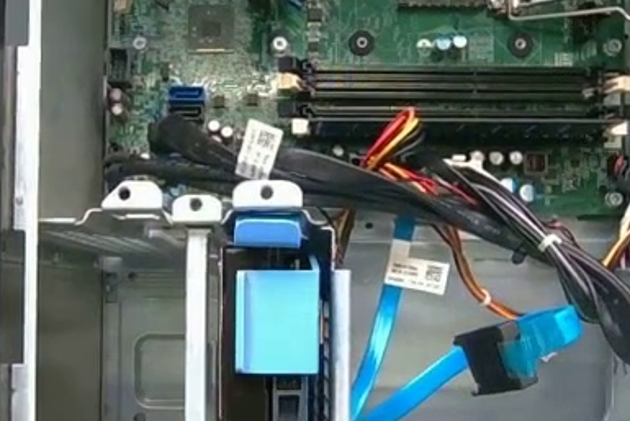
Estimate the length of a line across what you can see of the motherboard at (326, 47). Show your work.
Real size ≈ 24.1 cm
Edge pixels: (110, 47), (624, 47)
Size in the image = 624 − 110 = 514 px
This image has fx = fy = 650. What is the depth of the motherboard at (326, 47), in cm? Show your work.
Depth = focal length × real size / size in the image = 650 × 24.1 / 514 = 30.5 cm
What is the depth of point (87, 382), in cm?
28.8
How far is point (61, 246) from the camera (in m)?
0.243
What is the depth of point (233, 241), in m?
0.167
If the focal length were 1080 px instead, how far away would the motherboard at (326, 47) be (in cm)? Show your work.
Depth = focal length × real size / size in the image = 1080 × 24.1 / 514 = 50.6 cm
